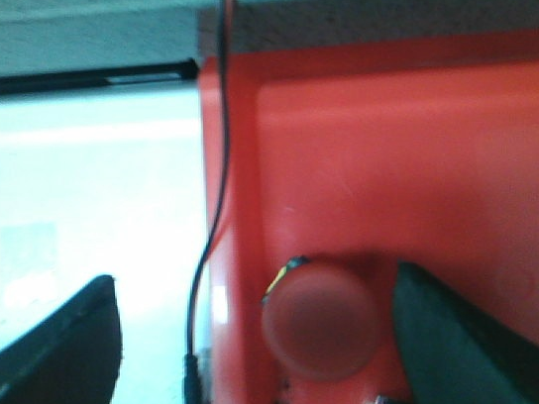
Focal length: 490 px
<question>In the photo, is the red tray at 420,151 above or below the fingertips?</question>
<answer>In the photo, the red tray at 420,151 is above the fingertips.</answer>
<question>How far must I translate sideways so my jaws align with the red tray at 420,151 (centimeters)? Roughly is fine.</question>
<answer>Close to 8 centimeters to the right.</answer>
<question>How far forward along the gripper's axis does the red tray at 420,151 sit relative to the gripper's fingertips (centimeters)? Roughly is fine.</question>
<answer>That'd be 13 centimeters.</answer>
